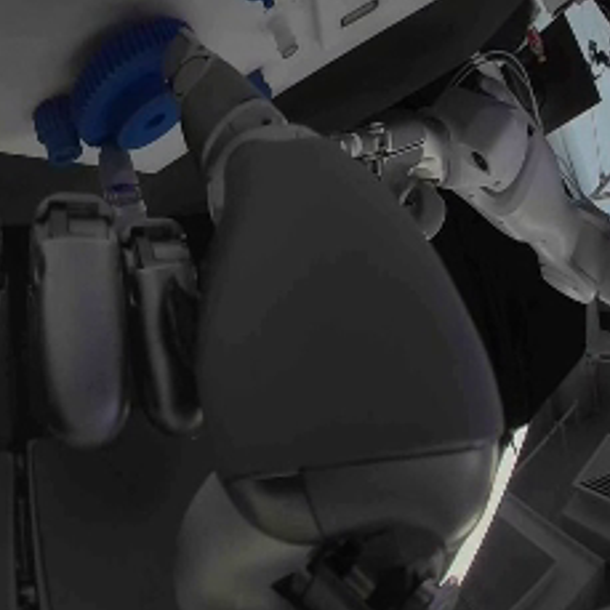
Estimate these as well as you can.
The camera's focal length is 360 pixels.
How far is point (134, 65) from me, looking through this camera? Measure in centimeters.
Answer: 11.7
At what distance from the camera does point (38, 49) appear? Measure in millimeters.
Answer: 93
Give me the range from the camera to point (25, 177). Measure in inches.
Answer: 6.9
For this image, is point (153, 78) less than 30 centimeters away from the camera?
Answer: yes
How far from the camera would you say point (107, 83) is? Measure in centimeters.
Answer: 11.6
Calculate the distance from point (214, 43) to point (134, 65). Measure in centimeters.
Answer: 5.8
